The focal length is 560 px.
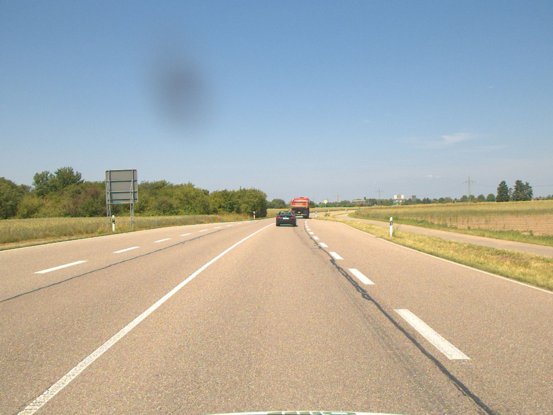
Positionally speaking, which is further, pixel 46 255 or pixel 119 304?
pixel 46 255

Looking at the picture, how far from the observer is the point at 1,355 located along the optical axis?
5.86m

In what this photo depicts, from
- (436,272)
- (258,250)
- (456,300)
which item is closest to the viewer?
(456,300)

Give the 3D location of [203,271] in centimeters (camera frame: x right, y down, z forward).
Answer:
(-176, 149, 1354)

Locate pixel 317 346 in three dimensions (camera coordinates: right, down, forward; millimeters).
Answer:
(462, 1482, 6269)

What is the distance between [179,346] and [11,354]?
1721 mm

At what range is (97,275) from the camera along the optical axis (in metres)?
12.8

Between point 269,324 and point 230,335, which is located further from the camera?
point 269,324

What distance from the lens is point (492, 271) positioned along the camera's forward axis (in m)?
14.6

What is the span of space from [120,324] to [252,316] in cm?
183

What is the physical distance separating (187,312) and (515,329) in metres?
4.60

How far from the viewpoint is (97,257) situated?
17147mm

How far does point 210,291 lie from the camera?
10.4 metres

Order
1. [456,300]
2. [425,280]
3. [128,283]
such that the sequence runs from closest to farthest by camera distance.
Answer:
1. [456,300]
2. [128,283]
3. [425,280]

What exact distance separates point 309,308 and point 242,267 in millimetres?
6067

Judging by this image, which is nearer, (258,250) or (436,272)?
(436,272)

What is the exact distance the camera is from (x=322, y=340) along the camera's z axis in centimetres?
649

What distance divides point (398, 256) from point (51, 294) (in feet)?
40.9

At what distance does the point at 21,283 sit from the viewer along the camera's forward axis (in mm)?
11290

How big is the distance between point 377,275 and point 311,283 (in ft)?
7.49

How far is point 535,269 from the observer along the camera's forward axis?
620 inches

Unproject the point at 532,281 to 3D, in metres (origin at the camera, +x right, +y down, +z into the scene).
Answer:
(5.77, 1.58, 12.52)

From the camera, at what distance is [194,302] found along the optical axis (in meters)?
9.14
